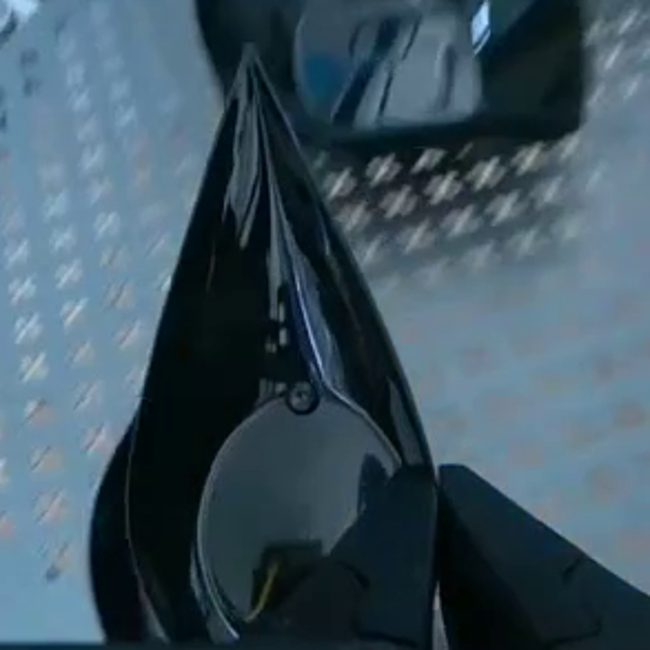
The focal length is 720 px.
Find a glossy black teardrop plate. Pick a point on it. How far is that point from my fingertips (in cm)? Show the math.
Where the fingertips would meet: pixel (437, 503), depth ≈ 11.0 cm
Glossy black teardrop plate: pixel (273, 422), depth ≈ 11.1 cm
Forward = object depth - fingertip depth = 11.1 - 11.0 = 0.1 cm
Right of the fingertips ≈ -2.5 cm
Down from the fingertips ≈ -1.2 cm
Straight-line distance = sqrt(forward^2 + right^2 + down^2) = sqrt(0.1^2 + (-2.5)^2 + (-1.2)^2) = 2.8 cm
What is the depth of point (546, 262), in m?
0.160
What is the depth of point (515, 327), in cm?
15.2
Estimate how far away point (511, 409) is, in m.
0.143
